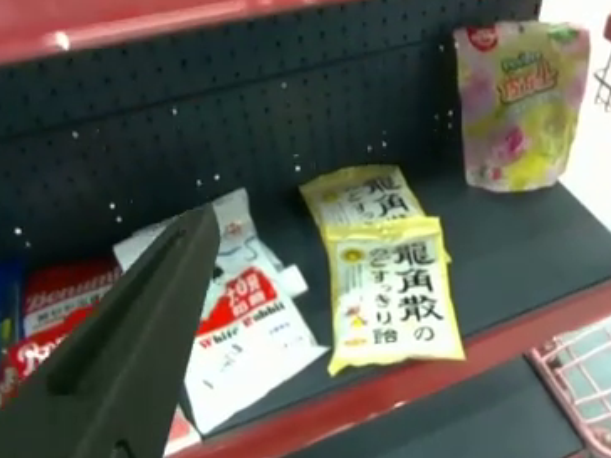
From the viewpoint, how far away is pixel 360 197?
0.677m

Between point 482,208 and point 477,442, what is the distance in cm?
40.9

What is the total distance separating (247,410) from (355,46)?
39.8 cm

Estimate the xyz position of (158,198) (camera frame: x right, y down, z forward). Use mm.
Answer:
(-164, -33, 669)

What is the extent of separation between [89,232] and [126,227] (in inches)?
1.52

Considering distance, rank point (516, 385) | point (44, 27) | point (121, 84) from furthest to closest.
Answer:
point (516, 385) > point (121, 84) > point (44, 27)

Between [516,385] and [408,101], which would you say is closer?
[408,101]

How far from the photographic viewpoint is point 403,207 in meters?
0.655

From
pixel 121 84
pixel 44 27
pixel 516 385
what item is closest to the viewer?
pixel 44 27

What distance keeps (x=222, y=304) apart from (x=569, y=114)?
46.7 cm

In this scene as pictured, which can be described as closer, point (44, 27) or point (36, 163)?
point (44, 27)

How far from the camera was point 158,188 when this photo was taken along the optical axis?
26.00 inches

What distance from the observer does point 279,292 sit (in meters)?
0.562

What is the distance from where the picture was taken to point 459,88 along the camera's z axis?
2.103 ft

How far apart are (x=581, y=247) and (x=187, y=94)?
47.1 cm

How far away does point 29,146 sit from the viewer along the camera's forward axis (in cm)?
58.4

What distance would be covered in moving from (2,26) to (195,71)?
1.191 feet

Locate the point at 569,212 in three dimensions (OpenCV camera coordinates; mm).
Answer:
(331, -21, 649)

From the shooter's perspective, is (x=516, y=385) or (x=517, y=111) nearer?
(x=517, y=111)

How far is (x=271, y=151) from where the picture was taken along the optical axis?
0.674 meters

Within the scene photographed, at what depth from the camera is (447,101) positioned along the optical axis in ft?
2.289

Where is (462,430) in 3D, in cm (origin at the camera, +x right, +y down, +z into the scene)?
(25.5, 32.8, 85.2)

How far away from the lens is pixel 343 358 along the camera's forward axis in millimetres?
519
